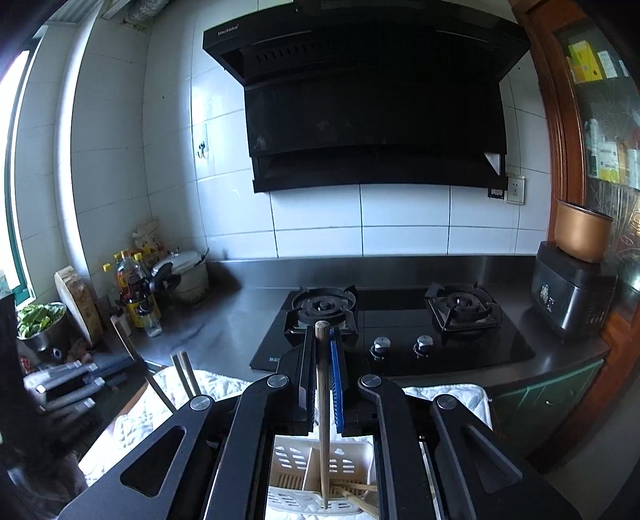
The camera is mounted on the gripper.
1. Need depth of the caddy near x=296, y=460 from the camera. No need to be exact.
24 centimeters
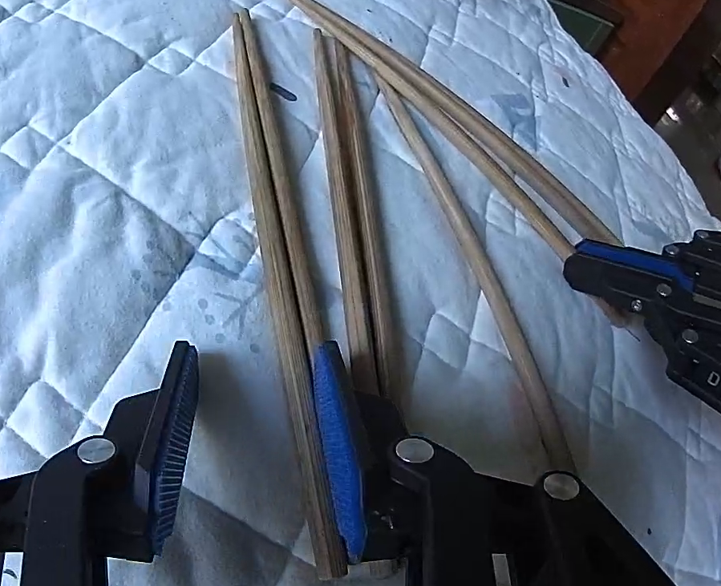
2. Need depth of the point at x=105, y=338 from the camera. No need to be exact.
12 centimeters
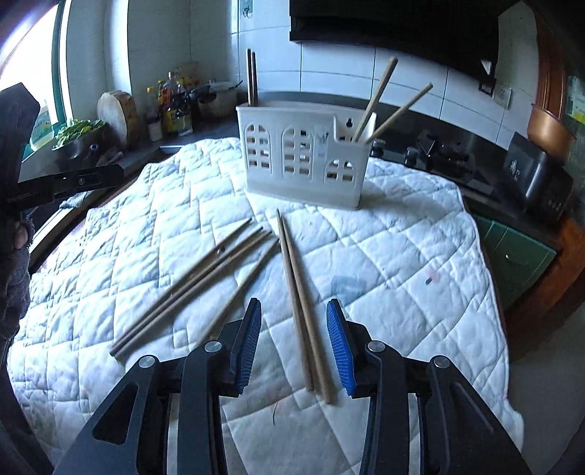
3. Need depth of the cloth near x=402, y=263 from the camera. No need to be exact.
25 centimeters
